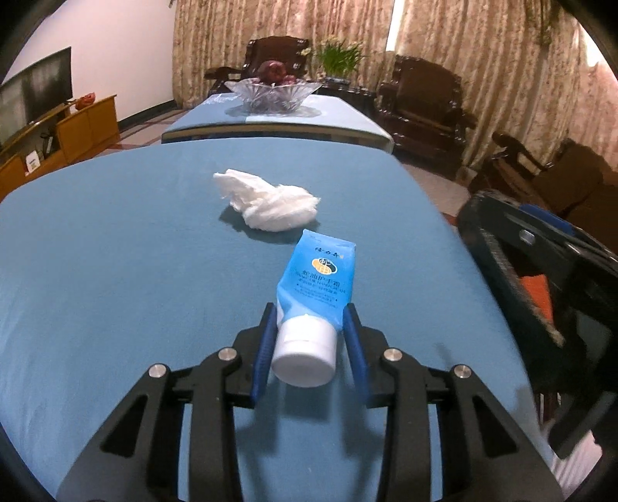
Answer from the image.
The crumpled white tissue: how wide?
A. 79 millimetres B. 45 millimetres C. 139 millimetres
B
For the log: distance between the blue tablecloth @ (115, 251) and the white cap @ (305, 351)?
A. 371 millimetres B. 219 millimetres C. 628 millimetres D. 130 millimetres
B
